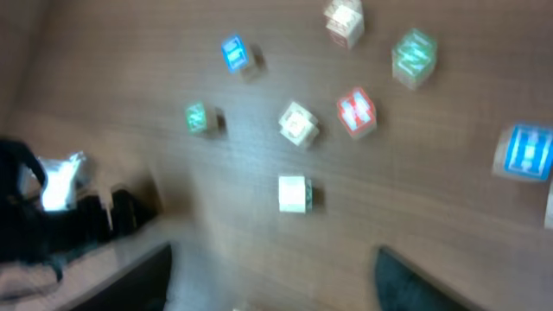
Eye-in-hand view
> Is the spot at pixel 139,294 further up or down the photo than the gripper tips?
down
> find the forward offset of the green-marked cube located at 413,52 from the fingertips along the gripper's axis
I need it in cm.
~22.3cm
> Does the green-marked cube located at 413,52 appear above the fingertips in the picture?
yes
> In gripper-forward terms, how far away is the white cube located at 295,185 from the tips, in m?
~0.193m
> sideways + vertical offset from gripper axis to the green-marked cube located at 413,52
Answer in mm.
right by 137mm, up by 49mm
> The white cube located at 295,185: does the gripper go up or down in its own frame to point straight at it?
down
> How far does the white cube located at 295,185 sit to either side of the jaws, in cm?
right by 2.2cm
